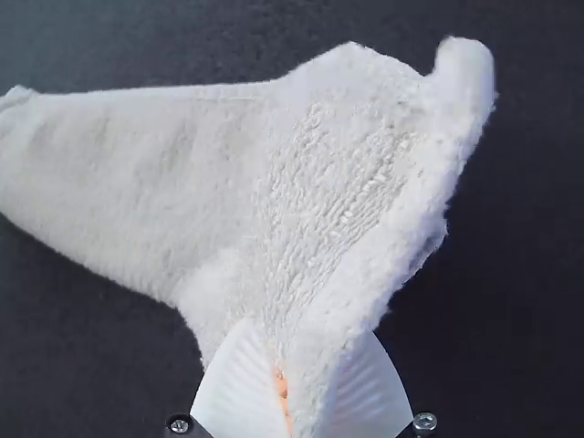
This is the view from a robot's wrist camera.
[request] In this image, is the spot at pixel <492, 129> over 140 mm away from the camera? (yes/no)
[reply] Yes
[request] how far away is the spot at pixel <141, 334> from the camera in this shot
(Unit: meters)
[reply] It's 0.250 m away.
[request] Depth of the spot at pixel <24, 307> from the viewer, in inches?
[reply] 11.6 in, roughly.
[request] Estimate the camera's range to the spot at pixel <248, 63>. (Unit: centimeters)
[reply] The depth is 27.1 cm.
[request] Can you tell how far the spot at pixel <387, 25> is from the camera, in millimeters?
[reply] Its depth is about 244 mm.
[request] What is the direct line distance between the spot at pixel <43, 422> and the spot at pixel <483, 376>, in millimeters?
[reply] I get 264 mm.
